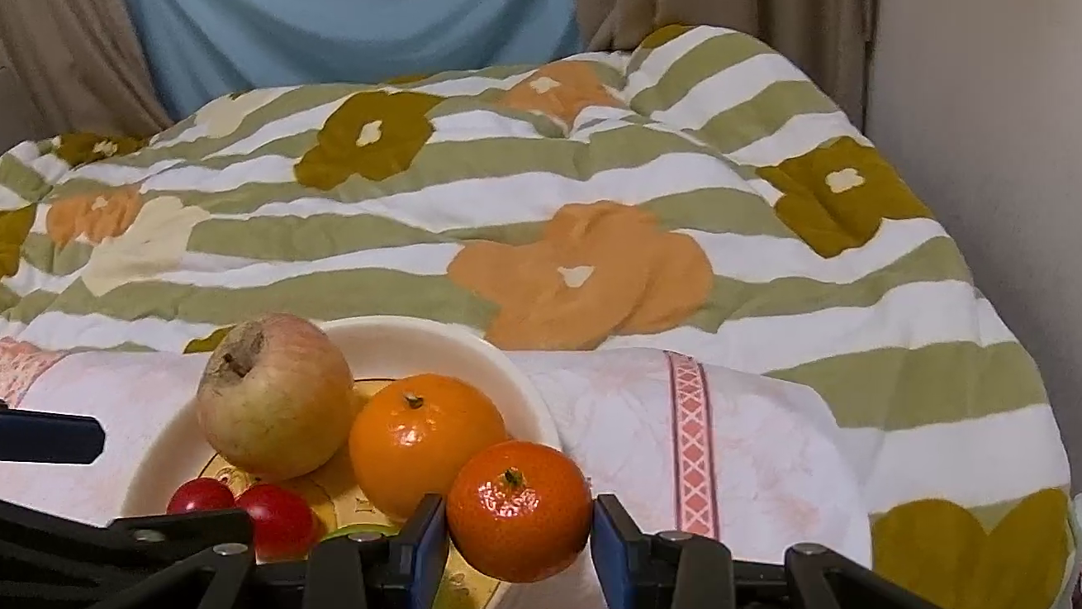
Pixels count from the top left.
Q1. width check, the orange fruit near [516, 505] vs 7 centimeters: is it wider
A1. no

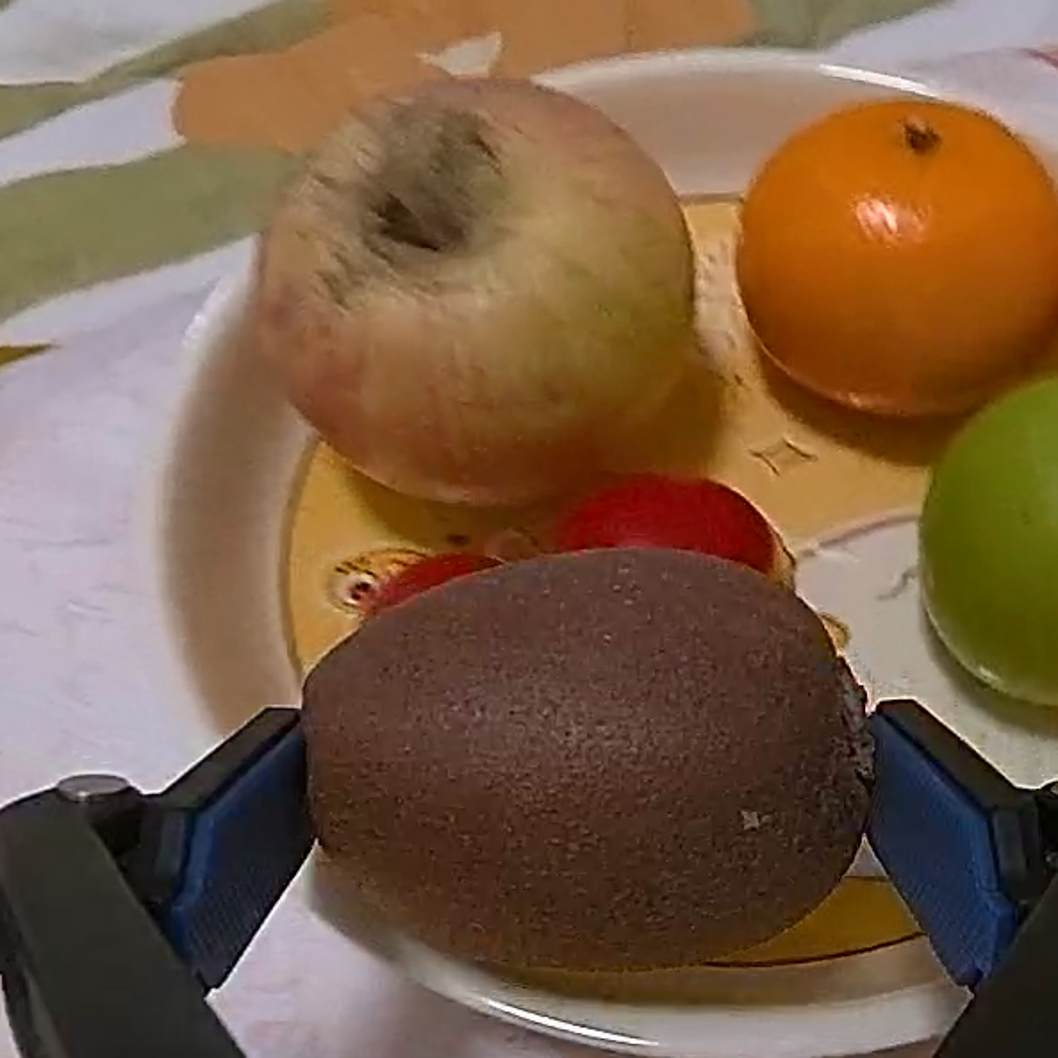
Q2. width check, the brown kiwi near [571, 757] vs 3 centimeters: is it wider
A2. yes

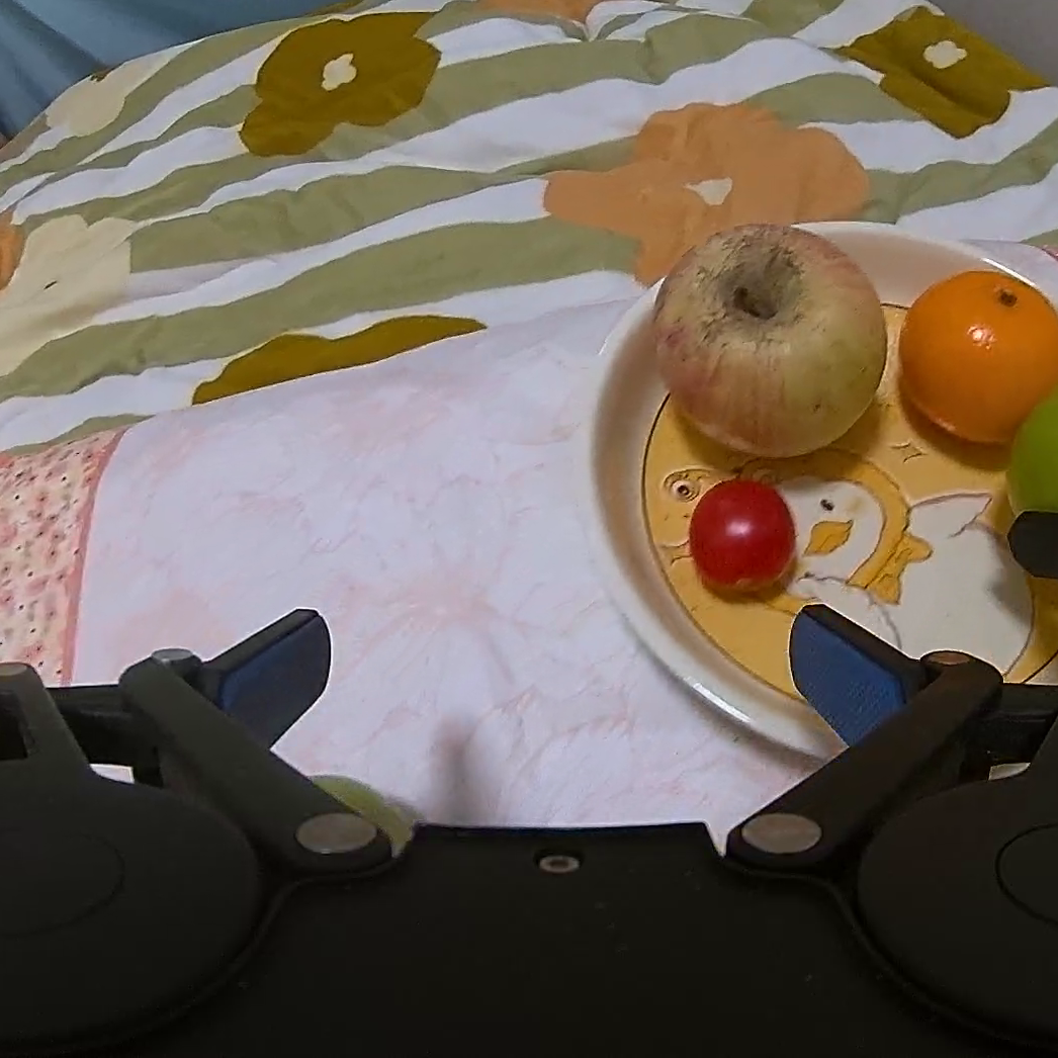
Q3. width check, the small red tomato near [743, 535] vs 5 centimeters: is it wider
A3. no

